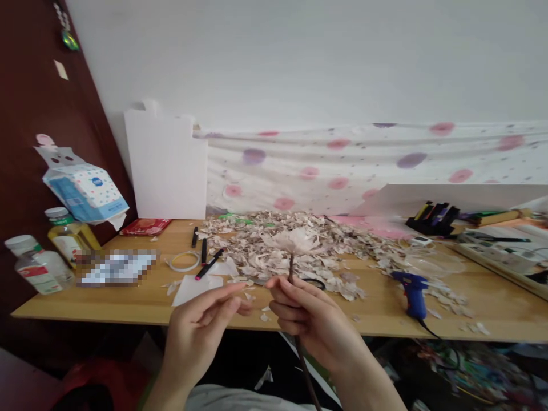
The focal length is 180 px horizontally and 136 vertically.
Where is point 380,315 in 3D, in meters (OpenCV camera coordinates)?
(0.218, 0.315, 0.445)

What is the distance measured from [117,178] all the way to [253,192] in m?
0.56

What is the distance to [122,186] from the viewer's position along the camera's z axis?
61.5 centimetres

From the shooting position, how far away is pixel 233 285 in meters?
0.21

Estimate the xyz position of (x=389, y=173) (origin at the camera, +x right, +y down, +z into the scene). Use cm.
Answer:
(45.9, -17.8, 87.7)

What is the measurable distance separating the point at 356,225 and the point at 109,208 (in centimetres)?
93.7

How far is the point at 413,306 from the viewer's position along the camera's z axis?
1.501ft

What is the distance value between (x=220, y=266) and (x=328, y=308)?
375mm

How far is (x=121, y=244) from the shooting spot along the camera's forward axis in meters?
0.54

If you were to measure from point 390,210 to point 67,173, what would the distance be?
3.967 feet

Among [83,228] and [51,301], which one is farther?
[83,228]

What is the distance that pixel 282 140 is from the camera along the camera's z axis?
72.2 cm

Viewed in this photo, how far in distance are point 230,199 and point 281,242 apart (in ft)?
2.05

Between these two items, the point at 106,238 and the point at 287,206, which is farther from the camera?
the point at 287,206

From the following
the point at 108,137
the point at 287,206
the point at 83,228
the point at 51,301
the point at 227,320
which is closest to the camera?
the point at 227,320

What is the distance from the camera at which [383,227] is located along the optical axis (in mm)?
887

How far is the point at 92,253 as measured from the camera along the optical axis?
1.470ft

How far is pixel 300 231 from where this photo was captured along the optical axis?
0.780 feet

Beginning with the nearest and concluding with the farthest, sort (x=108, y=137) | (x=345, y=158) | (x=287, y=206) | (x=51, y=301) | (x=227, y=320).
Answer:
(x=227, y=320), (x=51, y=301), (x=108, y=137), (x=345, y=158), (x=287, y=206)

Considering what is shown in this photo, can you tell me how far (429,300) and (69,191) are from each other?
0.95 m

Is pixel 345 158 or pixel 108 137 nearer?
pixel 108 137

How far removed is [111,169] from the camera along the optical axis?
55.4 cm

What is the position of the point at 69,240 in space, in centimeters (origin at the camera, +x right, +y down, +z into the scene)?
(-53.6, 12.4, 36.9)
